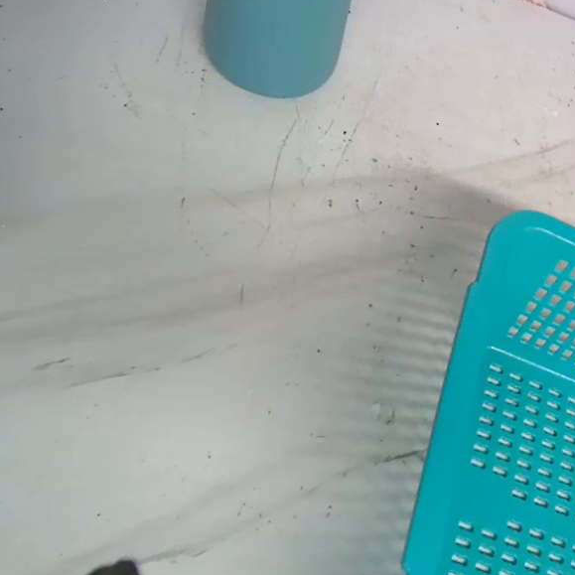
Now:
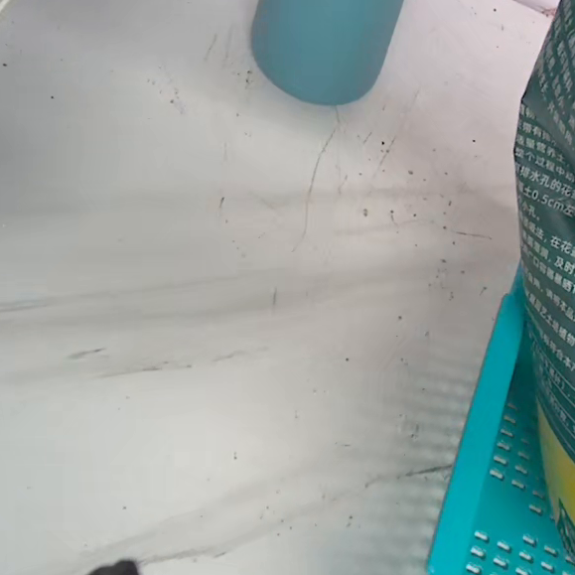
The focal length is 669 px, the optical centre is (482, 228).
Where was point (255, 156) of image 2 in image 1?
[214, 154]
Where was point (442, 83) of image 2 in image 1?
[402, 69]
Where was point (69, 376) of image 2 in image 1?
[34, 388]
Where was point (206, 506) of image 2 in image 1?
[182, 507]
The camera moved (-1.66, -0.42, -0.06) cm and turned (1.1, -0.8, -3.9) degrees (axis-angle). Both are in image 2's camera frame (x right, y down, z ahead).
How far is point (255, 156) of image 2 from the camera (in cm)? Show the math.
In image 1: (214, 154)
Lens distortion: small
Corrected for the turn = (214, 154) rotated by (-1.1, 0.8, 3.9) degrees = (231, 150)
Disparity in x = 231 - 255 = -24 px
Pixels from centre = 231 - 482 = -251 px
Depth = (focal length * move right - pixels from centre * move ahead) / disparity = (669 * (-1.66) - (-251) * (-0.06)) / (-24) = (-1110.54 - 15.06) / (-24) = -1125.6 / (-24) = 46.9 cm
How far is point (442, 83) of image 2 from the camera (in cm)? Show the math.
In image 1: (402, 69)
Lens distortion: small, but non-square pixels can throw off triangulation
Depth by eye: about 56.7 cm
